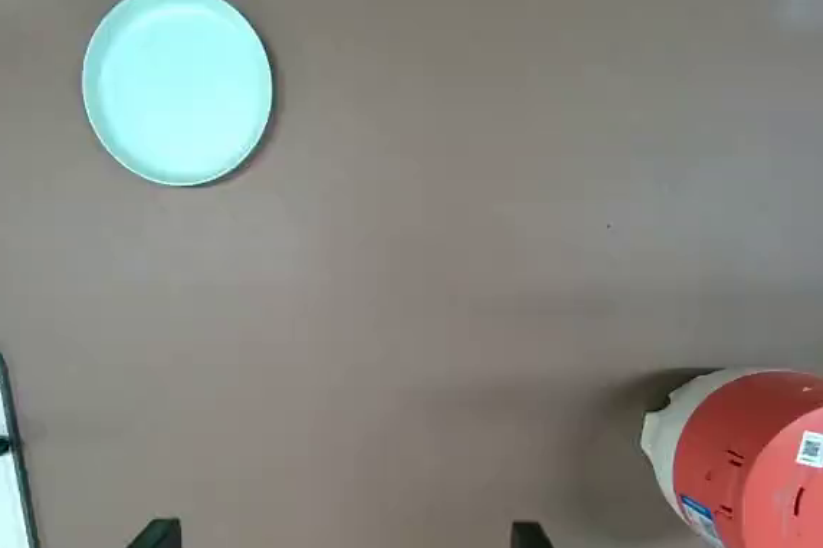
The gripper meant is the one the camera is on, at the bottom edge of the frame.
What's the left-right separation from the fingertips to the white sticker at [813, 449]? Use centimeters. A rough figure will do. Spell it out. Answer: right thirty-three centimetres
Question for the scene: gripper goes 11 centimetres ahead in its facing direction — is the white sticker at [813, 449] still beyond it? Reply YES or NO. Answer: YES
